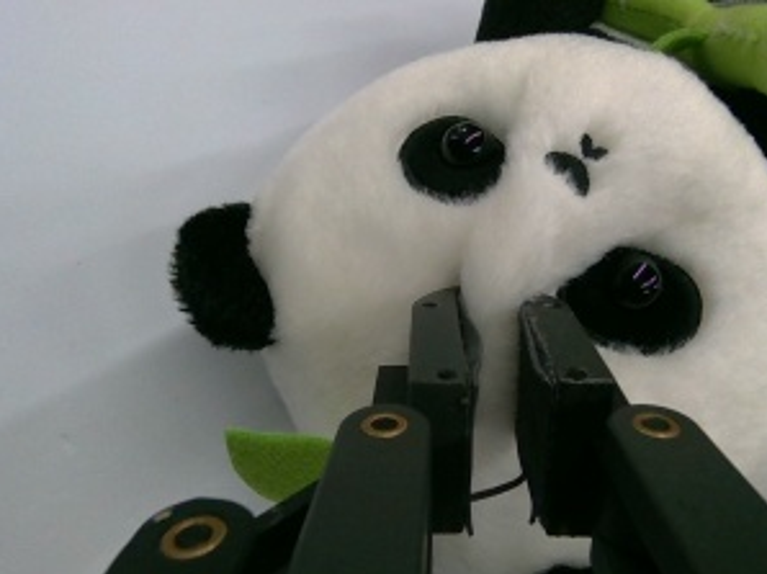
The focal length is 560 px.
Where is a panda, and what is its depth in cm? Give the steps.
Position in the image: (539, 166)
Edges: (499, 483), (511, 43)
Apparent size = √((511 − 499)² + (483 − 43)²) = 440 px
Actual size ≈ 9.4 cm
Depth = focal length × actual size ÷ apparent size = 560 × 9.4 ÷ 440 = 12.0 cm
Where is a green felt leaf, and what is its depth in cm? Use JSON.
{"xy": [279, 459], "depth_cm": 10.2}
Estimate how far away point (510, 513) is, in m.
0.109
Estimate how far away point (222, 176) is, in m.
0.185
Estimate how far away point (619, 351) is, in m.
0.117
